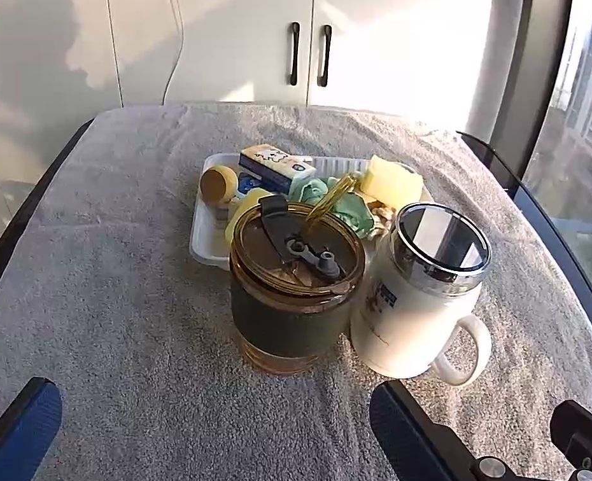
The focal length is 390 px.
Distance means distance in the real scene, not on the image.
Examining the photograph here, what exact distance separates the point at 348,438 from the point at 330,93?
2.212 ft

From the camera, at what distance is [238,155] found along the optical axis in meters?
0.477

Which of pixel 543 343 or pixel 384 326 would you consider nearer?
pixel 384 326

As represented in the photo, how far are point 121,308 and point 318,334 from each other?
18.3 cm

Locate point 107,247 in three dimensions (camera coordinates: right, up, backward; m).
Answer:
(-0.194, -0.005, -0.374)

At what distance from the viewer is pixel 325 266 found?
0.784 ft

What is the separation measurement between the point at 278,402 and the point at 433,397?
0.128 meters

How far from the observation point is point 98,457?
8.55 inches

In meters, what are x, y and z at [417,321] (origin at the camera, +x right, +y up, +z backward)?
(0.085, -0.053, -0.257)

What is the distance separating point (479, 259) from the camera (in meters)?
0.244

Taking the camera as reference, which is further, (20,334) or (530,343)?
(530,343)

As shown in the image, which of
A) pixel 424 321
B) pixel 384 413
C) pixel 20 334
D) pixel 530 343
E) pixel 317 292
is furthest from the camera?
pixel 530 343

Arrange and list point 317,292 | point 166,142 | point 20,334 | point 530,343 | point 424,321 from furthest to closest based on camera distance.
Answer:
point 166,142
point 530,343
point 20,334
point 424,321
point 317,292

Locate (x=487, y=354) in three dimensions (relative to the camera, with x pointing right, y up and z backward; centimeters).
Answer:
(13.9, -7.5, -24.7)

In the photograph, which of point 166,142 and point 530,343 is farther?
point 166,142

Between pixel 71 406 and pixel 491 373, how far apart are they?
35.7 centimetres

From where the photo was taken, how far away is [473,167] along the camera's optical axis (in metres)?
0.609

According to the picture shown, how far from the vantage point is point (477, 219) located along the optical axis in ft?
1.594

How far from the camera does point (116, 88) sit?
698mm

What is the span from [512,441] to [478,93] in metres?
0.761

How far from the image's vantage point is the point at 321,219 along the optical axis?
277 millimetres

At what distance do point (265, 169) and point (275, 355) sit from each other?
0.226 m

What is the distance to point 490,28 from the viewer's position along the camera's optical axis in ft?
2.268
